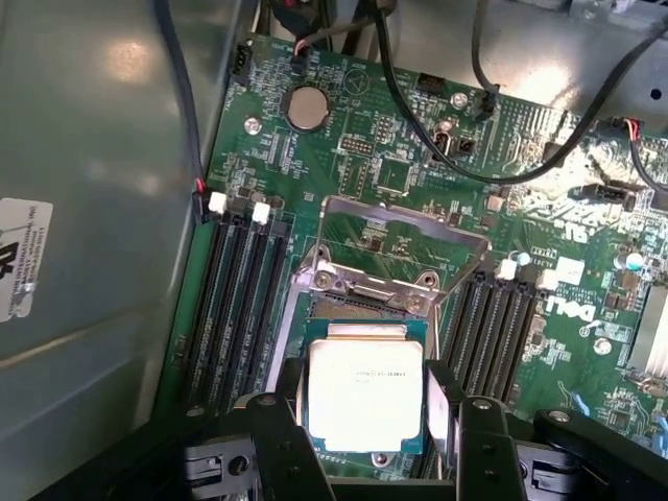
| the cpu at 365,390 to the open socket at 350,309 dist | 6.4 cm |
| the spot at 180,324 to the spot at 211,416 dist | 11.9 cm |
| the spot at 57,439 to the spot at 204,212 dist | 10.5 cm |
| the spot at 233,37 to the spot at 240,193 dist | 7.4 cm |
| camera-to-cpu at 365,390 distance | 14.0 cm |
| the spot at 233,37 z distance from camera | 19.4 cm |
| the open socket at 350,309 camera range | 20.0 cm |
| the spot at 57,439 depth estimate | 13.6 cm |
